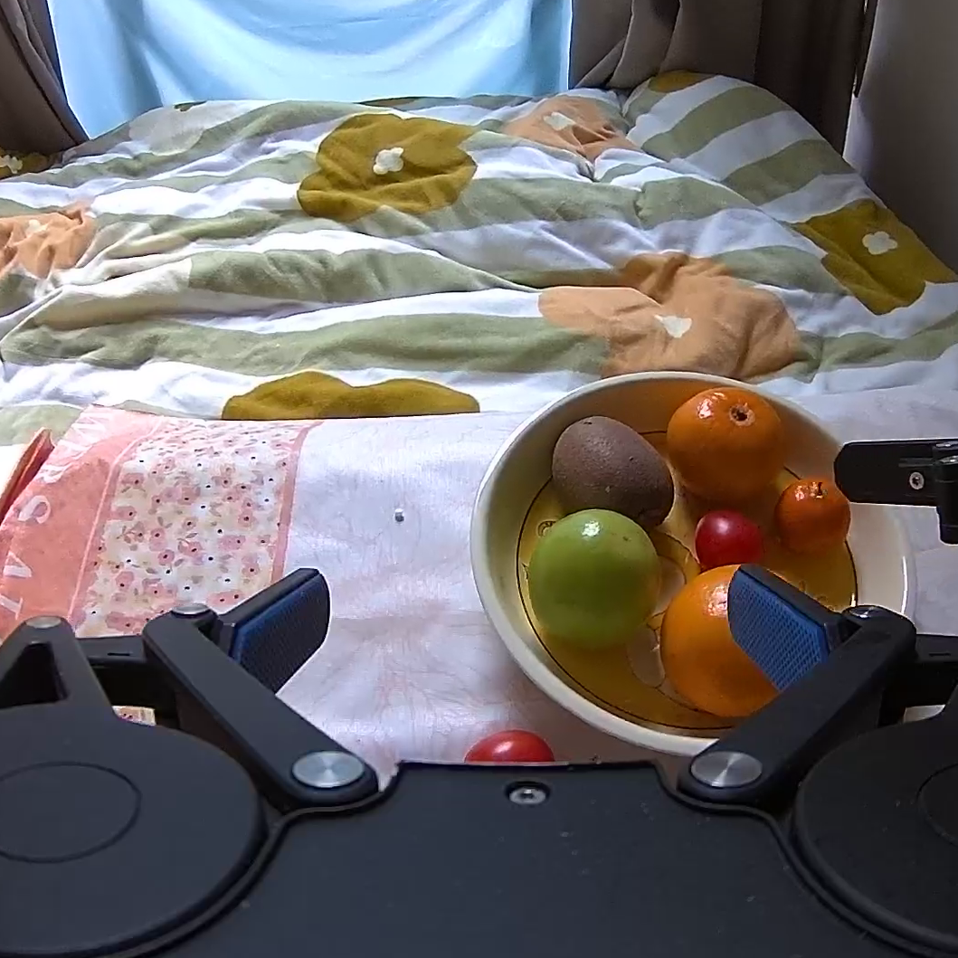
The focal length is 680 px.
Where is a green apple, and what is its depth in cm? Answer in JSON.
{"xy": [593, 576], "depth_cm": 24.7}
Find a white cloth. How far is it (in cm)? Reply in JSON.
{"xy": [393, 498], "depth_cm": 33.3}
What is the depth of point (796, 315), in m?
0.724
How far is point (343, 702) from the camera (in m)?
0.257
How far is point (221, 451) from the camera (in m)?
0.353
